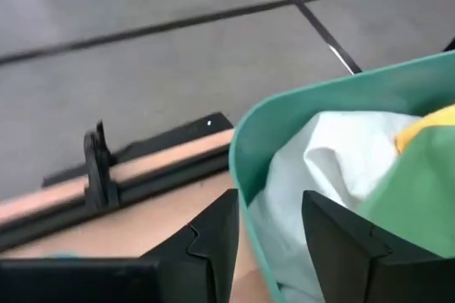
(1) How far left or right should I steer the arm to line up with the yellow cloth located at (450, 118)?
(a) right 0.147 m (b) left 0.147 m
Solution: a
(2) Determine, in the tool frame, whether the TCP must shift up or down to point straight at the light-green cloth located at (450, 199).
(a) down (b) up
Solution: a
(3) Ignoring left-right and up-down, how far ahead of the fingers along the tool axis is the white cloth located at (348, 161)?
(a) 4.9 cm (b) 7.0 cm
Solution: b
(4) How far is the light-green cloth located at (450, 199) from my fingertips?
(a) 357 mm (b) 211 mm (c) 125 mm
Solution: c
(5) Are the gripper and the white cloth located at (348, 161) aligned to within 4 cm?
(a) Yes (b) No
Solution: b
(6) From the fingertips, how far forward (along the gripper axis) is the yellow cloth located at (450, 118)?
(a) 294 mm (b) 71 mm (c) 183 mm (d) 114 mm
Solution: d
